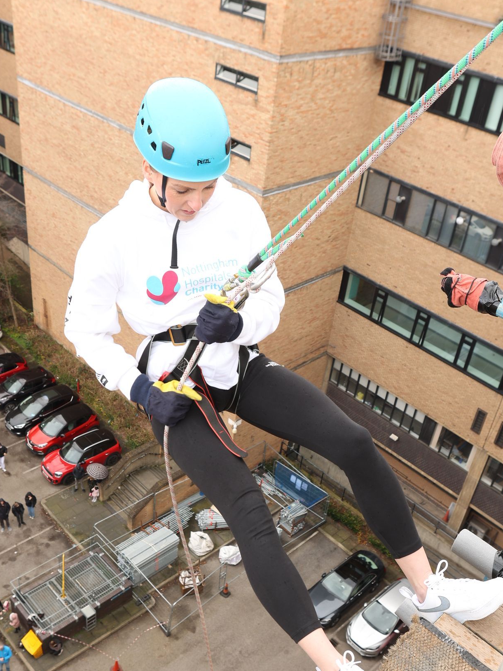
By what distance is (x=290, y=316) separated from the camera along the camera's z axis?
2120 cm

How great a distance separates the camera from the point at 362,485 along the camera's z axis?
18.3 feet

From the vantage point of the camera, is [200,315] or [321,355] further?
[321,355]

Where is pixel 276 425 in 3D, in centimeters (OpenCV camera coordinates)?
(22, 79, 603)

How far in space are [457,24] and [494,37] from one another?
1462cm

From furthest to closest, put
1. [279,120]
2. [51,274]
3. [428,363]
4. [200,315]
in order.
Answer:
[51,274] → [428,363] → [279,120] → [200,315]

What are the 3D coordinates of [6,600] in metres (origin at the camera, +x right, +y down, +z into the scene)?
(-6.83, 7.39, 18.96)

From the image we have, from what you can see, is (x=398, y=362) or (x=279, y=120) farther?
(x=398, y=362)

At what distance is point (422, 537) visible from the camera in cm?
2225

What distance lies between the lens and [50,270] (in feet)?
88.5

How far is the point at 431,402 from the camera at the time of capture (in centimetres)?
2090

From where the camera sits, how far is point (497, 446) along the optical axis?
19.7 metres

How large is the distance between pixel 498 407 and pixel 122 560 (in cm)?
1165

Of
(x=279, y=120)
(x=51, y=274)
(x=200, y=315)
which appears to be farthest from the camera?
(x=51, y=274)

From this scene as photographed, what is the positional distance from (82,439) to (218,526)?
558cm

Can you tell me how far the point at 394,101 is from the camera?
18.6 metres

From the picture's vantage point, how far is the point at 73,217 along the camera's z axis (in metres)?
24.2

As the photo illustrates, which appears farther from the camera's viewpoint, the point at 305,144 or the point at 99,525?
the point at 99,525

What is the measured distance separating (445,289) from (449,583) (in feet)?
7.90

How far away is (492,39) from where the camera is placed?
3.83m

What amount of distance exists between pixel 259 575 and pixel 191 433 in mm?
1295

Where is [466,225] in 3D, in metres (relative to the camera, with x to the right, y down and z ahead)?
(5.63, -2.87, 18.15)

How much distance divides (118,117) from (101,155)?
168 cm
